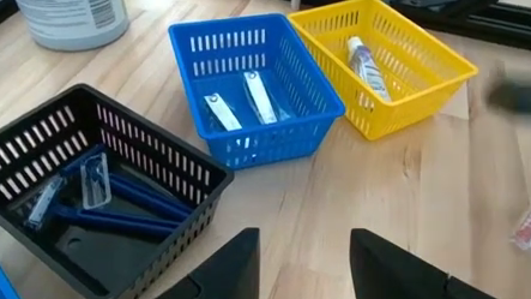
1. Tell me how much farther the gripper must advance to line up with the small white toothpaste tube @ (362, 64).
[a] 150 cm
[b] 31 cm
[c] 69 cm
b
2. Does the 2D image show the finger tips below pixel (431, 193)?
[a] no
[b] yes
b
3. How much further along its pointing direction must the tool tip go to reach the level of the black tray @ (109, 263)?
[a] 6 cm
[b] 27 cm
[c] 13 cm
c
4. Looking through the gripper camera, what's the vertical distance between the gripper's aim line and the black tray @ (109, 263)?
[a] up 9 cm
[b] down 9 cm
b
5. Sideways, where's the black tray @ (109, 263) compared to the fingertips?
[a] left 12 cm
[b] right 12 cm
a
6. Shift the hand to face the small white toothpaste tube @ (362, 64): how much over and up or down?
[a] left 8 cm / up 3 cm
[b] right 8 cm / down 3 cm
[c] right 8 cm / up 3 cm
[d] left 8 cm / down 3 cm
c
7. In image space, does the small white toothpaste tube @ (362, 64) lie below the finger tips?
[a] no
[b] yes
a
